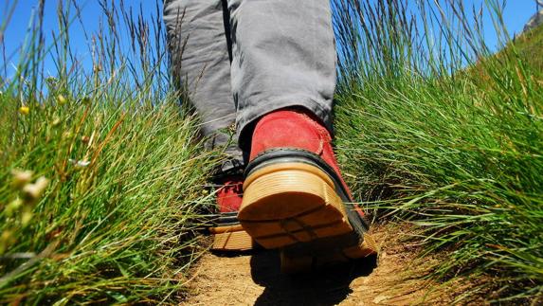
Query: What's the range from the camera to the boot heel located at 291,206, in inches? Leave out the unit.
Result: 23.7
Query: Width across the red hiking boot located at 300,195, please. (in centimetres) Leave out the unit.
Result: 9.0
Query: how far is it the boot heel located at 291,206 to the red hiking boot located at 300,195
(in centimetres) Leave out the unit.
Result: 1.5
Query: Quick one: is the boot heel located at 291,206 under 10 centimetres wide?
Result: yes
